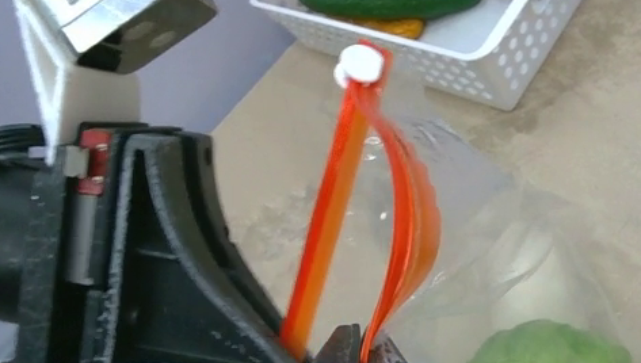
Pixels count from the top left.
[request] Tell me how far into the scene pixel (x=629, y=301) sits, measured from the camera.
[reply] around 0.343 m
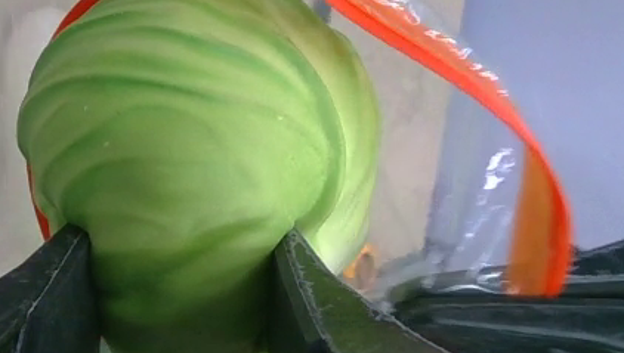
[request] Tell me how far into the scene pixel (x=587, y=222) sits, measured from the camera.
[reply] around 0.802 m
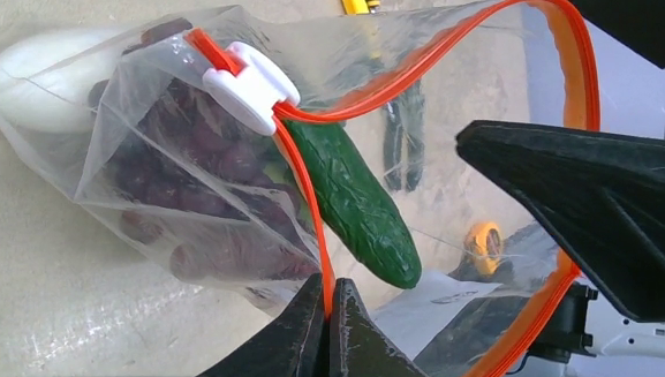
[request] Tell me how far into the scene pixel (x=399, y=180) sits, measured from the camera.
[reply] around 0.515 m
